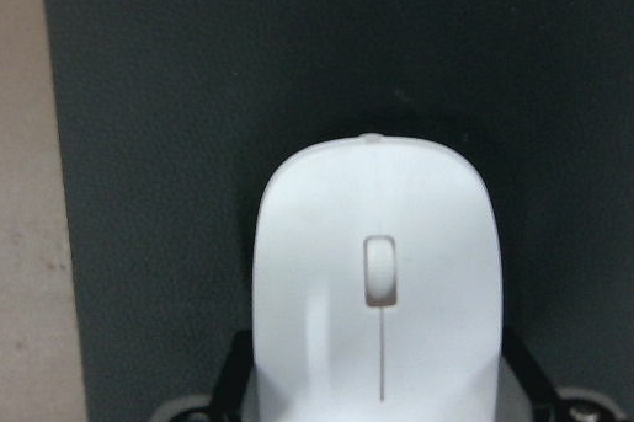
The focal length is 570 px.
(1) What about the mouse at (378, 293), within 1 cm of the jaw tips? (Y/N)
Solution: N
